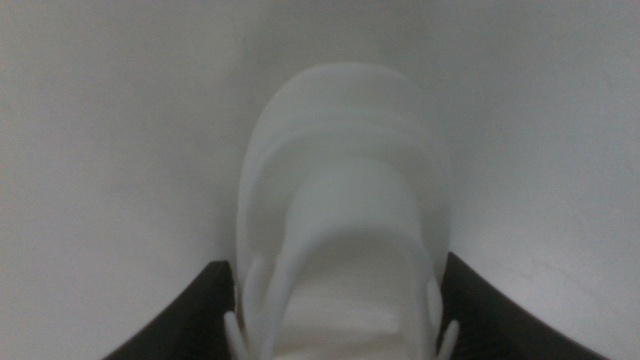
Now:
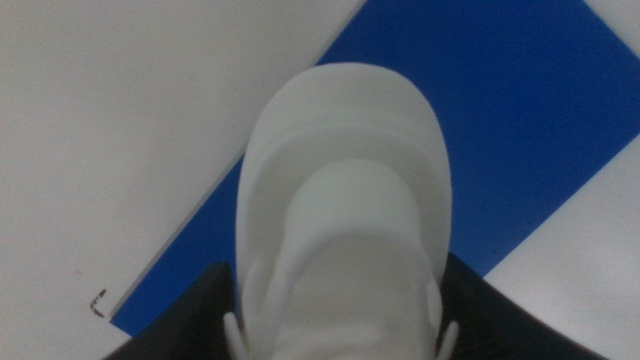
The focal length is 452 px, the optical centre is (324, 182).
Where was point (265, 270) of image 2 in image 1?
moved
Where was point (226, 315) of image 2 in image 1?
on the gripper
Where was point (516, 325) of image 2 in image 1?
on the gripper
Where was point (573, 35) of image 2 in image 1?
out of view
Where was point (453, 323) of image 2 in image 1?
on the gripper
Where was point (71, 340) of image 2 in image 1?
out of view
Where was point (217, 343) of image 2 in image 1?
on the gripper
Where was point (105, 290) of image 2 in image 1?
out of view
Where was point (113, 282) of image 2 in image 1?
out of view
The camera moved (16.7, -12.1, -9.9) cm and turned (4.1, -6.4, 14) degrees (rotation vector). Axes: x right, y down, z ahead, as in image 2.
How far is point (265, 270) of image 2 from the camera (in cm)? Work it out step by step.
Same point in image 1: it moved, so can't triangulate
Depth ≈ 14.2 cm
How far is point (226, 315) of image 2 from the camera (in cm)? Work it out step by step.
Same point in image 1: it moves with the camera, so can't triangulate
Depth ≈ 10.8 cm
